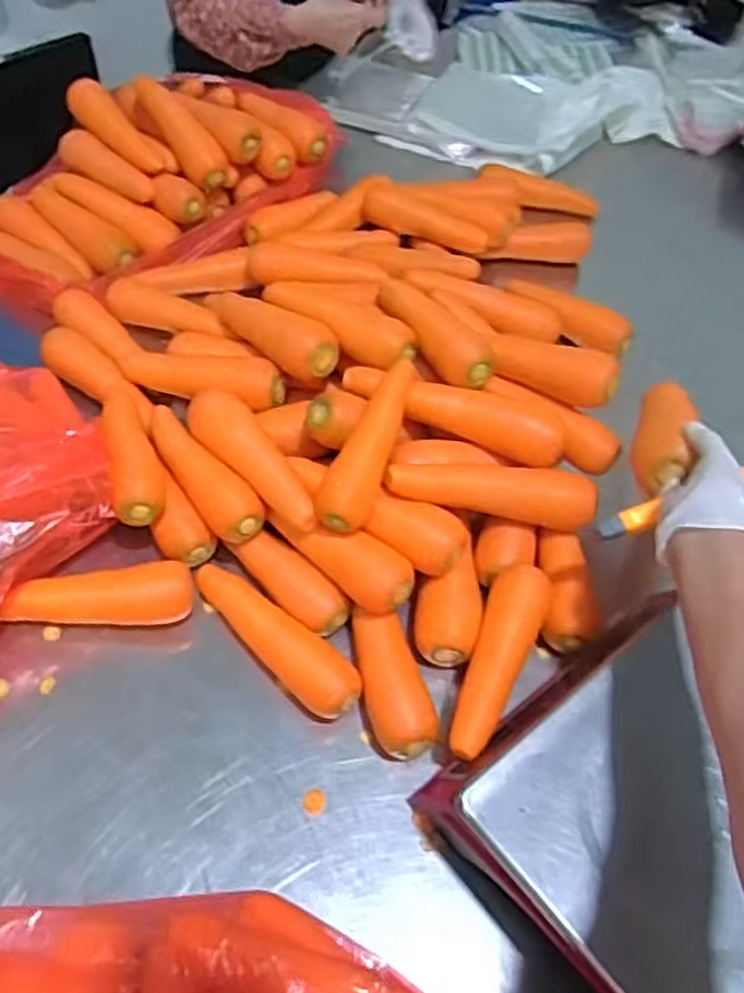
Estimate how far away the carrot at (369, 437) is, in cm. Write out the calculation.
Opposite edges: (414, 367), (329, 529)
True span ≈ 16.4 cm
Apparent span = sqrt((414 - 329)^2 + (529 - 367)^2) = 183 px
Focal length ≈ 750 px
Distance = focal length * true span / apparent span = 750 * 16.4 / 183 = 67.2 cm
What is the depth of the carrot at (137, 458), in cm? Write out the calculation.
Opposite edges: (123, 391), (145, 527)
True span ≈ 13.1 cm
Apparent span = sqrt((145 - 123)^2 + (527 - 391)^2) = 138 px
Distance = focal length * true span / apparent span = 750 * 13.1 / 138 = 71.2 cm
